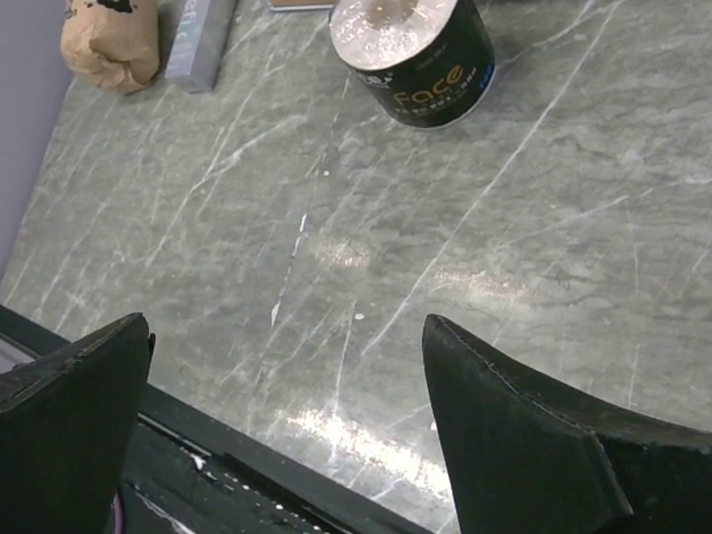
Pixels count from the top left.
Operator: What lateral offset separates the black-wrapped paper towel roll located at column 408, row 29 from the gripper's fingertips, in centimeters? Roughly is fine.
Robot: right by 8
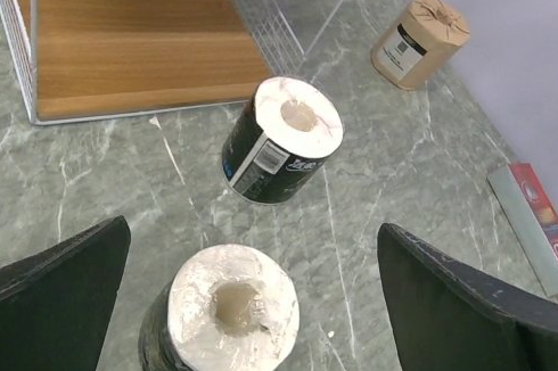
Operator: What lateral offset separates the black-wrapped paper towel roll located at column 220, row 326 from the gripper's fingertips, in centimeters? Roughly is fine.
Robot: left by 3
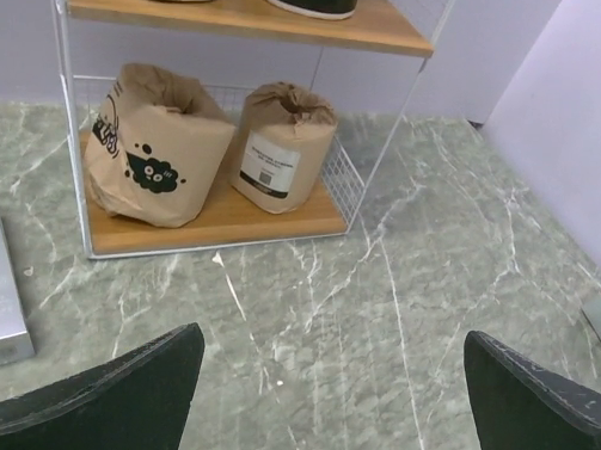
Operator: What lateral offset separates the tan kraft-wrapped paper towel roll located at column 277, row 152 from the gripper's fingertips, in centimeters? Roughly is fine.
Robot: left by 8
